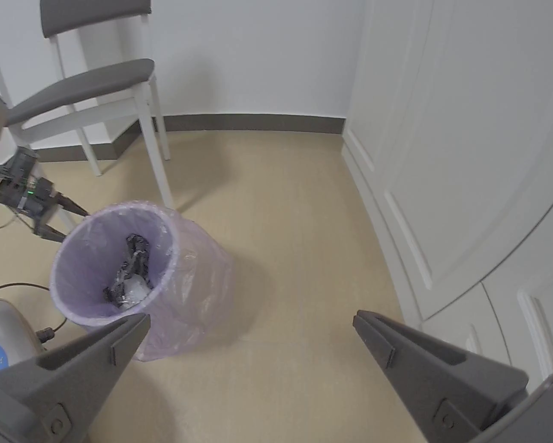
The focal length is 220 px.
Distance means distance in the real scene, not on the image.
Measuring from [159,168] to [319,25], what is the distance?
0.883 metres

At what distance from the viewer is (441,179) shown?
0.386 meters

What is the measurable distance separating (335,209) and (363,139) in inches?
10.58

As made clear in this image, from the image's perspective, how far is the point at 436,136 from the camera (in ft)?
1.272

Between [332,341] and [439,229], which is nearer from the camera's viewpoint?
[439,229]

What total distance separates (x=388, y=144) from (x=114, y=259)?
73.5cm

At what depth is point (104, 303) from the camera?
0.334 metres

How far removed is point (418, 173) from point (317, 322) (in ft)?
1.330

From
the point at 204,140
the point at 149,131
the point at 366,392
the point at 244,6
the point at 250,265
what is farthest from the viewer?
the point at 204,140

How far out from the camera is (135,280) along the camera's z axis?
0.366 metres

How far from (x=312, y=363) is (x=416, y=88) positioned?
2.125ft

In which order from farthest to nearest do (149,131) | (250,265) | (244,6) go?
(244,6) → (250,265) → (149,131)

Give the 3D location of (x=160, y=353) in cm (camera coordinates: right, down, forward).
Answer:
(-17.0, 20.4, 28.2)

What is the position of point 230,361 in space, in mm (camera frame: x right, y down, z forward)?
(-88, 291, 415)

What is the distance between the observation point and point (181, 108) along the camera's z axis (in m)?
0.985

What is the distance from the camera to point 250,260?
0.586 meters

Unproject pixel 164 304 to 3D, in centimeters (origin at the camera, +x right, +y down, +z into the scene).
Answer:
(-14.7, 11.4, 26.7)

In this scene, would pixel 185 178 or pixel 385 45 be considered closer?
pixel 385 45

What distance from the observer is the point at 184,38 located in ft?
2.433

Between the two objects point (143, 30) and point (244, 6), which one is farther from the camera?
point (244, 6)

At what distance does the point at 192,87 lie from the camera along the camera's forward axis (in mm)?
916

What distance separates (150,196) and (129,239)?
0.388 m

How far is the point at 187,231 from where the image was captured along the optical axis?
0.352m
